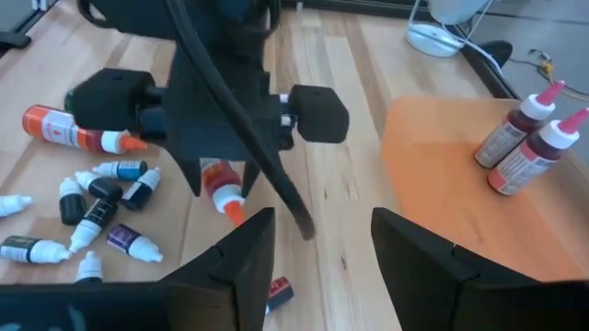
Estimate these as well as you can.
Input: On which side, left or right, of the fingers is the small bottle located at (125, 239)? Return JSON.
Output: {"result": "left"}
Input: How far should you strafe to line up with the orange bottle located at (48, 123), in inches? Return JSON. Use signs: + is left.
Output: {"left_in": 10.1}
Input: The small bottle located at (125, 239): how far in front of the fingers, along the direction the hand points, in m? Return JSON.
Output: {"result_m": 0.115}
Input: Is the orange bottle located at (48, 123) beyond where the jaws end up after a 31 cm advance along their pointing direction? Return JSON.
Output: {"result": false}
